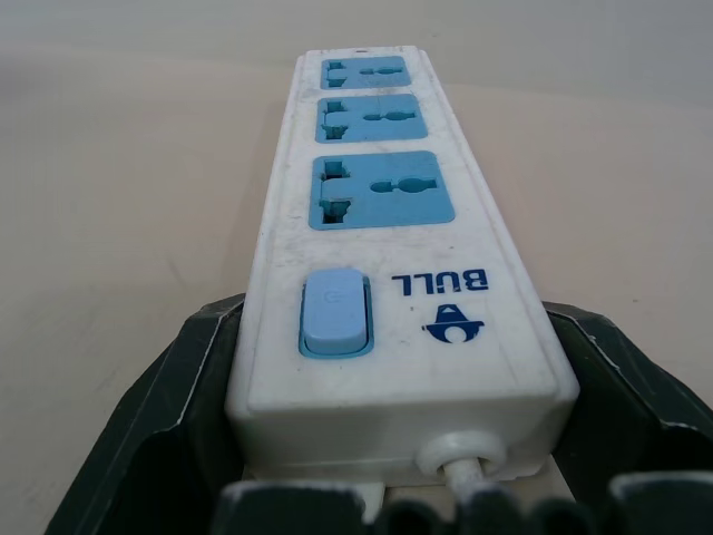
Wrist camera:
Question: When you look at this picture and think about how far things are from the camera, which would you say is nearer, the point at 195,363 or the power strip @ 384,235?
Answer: The point at 195,363

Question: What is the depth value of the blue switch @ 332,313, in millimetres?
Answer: 73mm

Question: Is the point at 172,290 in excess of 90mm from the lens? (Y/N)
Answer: Y

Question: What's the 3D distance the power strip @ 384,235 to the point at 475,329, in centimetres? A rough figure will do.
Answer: 3cm

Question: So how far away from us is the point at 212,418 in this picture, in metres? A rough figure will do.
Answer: 0.06m

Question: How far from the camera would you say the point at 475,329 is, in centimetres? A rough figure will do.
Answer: 7cm

